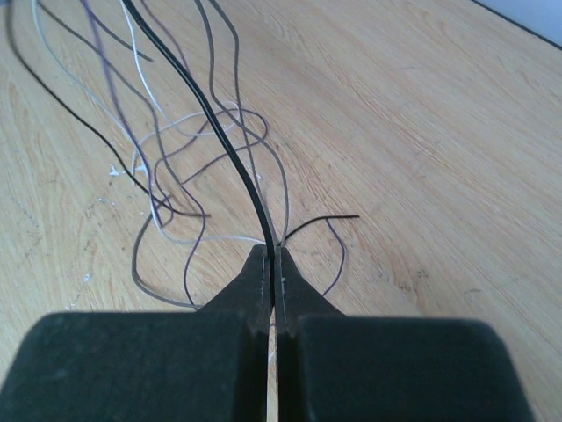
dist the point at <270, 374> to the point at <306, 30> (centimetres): 47.1
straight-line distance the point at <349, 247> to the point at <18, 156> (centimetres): 36.8
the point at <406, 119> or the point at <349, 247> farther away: point at <406, 119>
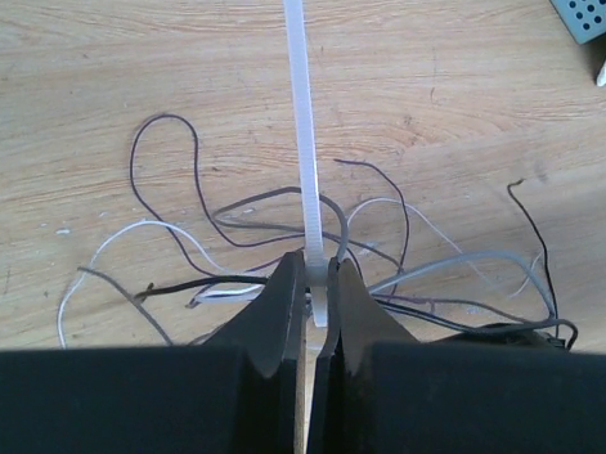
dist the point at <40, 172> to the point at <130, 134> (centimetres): 6.7
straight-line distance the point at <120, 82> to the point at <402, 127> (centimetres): 24.5
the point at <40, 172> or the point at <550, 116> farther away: point at <550, 116>
